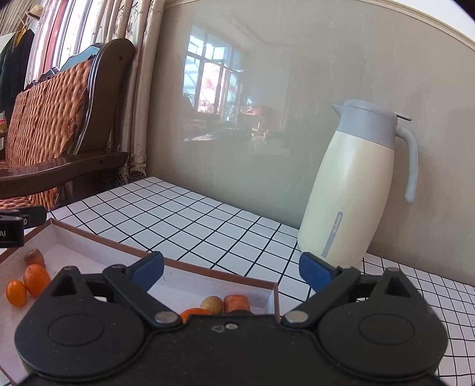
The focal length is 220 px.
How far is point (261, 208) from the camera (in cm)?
51.4
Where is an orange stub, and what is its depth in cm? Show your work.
Location: (235, 302)
Edges: (223, 304), (249, 303)
Size in the image = sqrt((249 - 223)^2 + (304 - 303)^2) = 26 px
Real size: about 2.7 cm
Depth = focal length * real size / size in the image = 220 * 2.7 / 26 = 22.8 cm
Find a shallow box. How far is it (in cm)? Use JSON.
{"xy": [207, 271], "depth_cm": 23.4}
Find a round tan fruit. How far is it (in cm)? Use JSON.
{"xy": [211, 304], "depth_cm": 20.9}
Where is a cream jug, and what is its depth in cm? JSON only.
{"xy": [356, 189], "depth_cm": 28.2}
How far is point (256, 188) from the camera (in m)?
0.51
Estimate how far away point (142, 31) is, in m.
0.46
